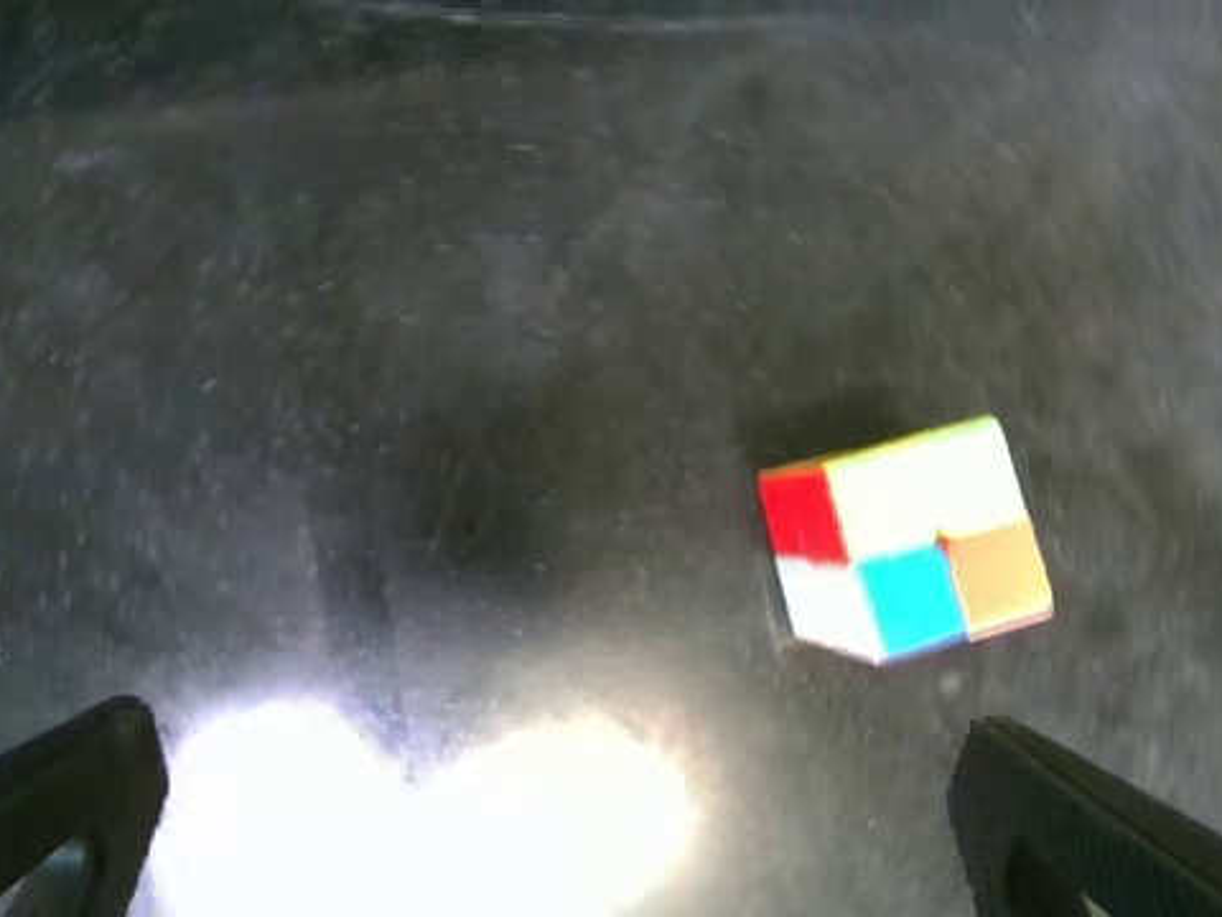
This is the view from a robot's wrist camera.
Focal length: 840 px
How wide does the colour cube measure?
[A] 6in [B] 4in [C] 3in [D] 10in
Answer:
[C] 3in
